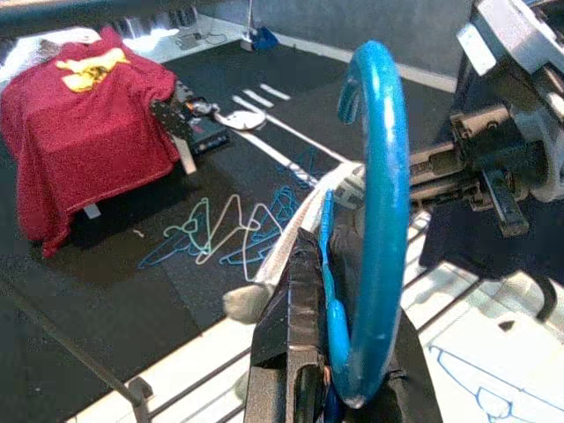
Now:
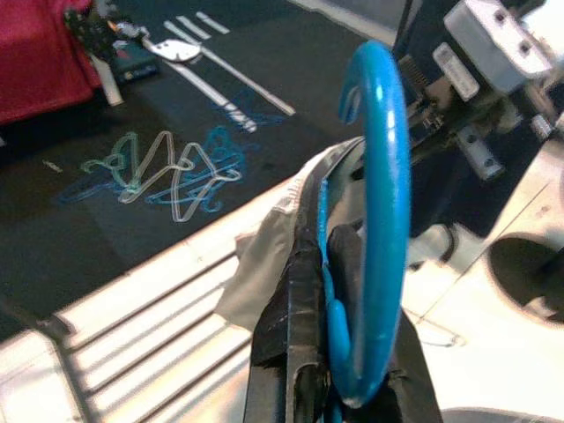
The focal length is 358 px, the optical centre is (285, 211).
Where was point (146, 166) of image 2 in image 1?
[218, 229]
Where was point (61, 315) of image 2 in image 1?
[141, 377]
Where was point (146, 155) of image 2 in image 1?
[219, 218]
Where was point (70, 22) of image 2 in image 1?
[155, 110]
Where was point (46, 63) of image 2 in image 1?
[135, 145]
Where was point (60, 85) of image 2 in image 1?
[146, 162]
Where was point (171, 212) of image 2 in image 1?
[242, 272]
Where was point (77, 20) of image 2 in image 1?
[160, 108]
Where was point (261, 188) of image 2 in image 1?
hidden
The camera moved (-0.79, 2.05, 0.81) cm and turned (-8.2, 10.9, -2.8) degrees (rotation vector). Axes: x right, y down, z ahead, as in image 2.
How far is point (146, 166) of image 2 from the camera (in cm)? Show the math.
Same point in image 1: (218, 229)
Lens distortion: small
Without the rotation = (218, 229) rotated by (8.2, -10.9, 2.8) degrees = (144, 172)
Disparity in y = 172 - 166 = 6 px, too small to triangulate
Estimated depth ≈ 124.9 cm
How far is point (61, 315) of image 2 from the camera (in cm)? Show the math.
Same point in image 1: (141, 377)
Lens distortion: small
Without the rotation = (141, 377) rotated by (8.2, -10.9, 2.8) degrees = (58, 322)
Disparity in y = 322 - 315 = 7 px, too small to triangulate
Estimated depth ≈ 90.8 cm
